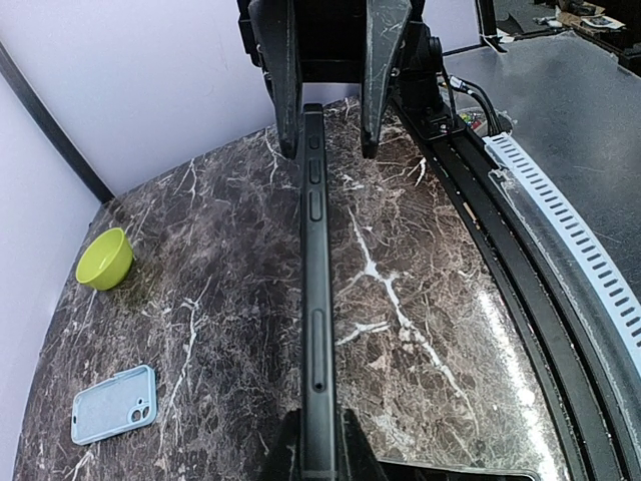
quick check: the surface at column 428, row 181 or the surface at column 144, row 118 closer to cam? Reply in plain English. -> The surface at column 428, row 181, by the look of it.
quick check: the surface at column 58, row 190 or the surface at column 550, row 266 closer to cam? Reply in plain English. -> The surface at column 550, row 266, by the look of it.
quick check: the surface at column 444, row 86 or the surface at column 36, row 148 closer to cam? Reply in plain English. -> The surface at column 444, row 86, by the look of it.
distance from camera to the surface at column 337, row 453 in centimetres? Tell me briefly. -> Somewhere near 6.6 cm.
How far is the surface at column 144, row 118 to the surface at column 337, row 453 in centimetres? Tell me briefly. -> Roughly 80.6 cm.
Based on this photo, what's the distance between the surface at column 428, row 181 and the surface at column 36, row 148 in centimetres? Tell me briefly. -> Just about 82.6 cm.
